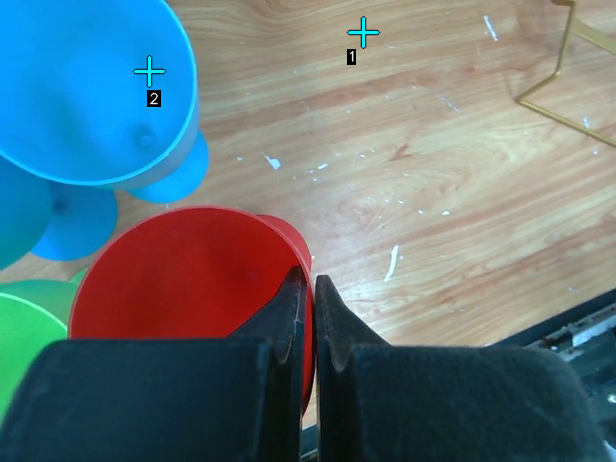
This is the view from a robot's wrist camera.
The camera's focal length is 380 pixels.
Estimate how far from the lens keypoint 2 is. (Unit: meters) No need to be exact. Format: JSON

{"answer_m": 0.20}

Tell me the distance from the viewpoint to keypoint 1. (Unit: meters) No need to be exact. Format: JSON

{"answer_m": 0.33}

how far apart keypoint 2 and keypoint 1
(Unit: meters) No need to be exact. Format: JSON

{"answer_m": 0.21}

